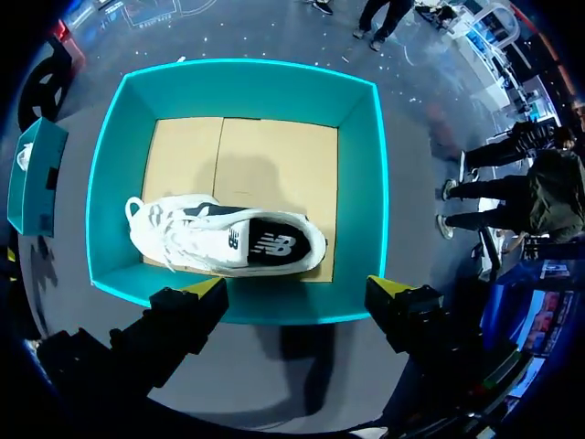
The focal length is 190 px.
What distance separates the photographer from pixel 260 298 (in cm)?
22.6

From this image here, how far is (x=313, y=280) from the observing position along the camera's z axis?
319mm

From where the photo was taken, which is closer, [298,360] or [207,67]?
[207,67]

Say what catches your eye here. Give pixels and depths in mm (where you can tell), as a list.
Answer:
- shoebox (103, 184)
- white shoe (224, 240): 200 mm

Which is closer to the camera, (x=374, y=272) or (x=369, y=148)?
(x=374, y=272)

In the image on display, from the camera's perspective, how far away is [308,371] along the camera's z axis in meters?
0.306

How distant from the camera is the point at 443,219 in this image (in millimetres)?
1313

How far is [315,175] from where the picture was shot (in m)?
0.331

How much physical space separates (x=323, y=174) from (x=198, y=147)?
22.3 centimetres

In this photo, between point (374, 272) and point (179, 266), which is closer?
point (374, 272)

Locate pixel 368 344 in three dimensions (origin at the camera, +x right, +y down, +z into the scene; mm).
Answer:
(161, 298, 336)

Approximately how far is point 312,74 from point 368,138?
0.372ft

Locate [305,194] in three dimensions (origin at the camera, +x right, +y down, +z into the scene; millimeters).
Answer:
(15, -28, 326)

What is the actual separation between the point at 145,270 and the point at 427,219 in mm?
581

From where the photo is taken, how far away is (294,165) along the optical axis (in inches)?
12.77

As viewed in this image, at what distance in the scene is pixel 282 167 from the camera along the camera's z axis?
0.320 m

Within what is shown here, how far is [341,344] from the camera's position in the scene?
0.324 metres

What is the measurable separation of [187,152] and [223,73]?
0.153 meters
